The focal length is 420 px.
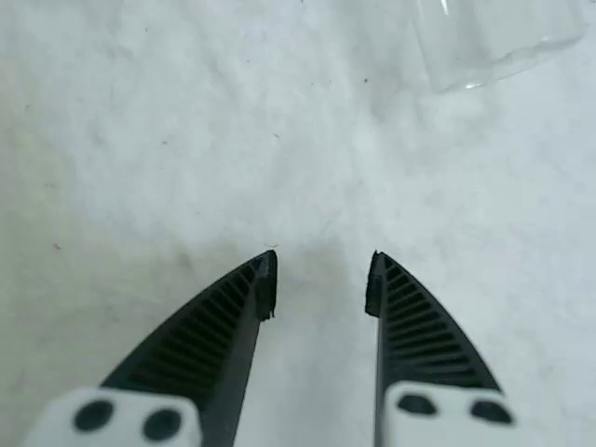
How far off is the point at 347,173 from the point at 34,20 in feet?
0.384

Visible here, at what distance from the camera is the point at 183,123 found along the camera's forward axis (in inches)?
5.56

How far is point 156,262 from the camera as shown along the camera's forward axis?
0.450 feet

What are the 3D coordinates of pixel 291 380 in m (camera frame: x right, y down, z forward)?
(-0.005, 0.052, 0.139)

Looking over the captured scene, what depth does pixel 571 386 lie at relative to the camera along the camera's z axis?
14.9 centimetres

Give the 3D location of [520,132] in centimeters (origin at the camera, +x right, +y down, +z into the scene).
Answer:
(7.7, -3.3, 15.4)

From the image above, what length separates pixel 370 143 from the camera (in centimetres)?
14.7

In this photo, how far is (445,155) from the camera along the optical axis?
5.87 inches

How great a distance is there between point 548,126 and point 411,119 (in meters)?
0.053

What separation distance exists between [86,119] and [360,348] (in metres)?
0.119

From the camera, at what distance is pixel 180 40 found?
0.144 m

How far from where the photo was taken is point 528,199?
15.2 cm

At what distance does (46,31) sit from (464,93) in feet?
0.478

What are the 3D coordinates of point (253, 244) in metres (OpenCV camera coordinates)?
(-0.018, 0.007, 0.140)

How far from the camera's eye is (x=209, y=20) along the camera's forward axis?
0.477 feet

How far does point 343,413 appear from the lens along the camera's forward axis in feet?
0.461

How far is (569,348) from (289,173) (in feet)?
0.384

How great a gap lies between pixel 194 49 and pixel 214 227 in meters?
0.061
